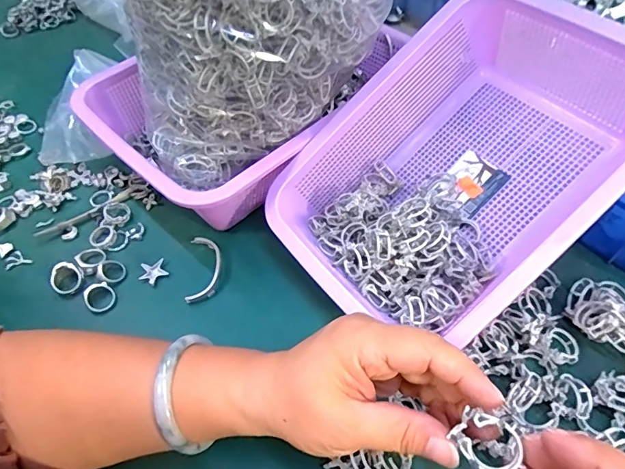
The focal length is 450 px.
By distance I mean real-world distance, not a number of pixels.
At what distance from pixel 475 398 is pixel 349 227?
0.180m

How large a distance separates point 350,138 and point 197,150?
12.9 centimetres

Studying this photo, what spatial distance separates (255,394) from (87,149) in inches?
13.80

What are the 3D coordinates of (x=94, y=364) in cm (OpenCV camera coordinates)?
(-12.9, 7.7, 26.4)

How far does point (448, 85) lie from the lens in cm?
40.2

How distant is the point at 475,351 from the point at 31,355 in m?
0.292

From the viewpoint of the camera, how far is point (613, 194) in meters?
0.270

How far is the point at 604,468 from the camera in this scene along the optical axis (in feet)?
0.556

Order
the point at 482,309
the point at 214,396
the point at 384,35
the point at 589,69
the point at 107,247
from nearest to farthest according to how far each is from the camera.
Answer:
1. the point at 214,396
2. the point at 482,309
3. the point at 589,69
4. the point at 107,247
5. the point at 384,35

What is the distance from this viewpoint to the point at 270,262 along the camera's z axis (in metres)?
0.394

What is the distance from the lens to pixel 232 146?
14.83 inches

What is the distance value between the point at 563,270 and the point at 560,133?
114mm

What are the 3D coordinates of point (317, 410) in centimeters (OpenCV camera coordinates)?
(0.3, 8.6, 21.8)

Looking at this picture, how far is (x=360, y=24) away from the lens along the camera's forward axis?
329mm

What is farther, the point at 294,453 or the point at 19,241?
the point at 19,241

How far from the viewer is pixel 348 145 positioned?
380 mm

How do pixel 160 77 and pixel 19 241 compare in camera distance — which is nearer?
pixel 160 77

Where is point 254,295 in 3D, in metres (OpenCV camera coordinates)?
(-0.049, 0.052, 0.378)

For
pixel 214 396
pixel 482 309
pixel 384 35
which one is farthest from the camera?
pixel 384 35

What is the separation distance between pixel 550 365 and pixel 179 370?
0.840ft

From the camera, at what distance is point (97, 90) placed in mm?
433

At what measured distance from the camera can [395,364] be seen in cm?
21.1
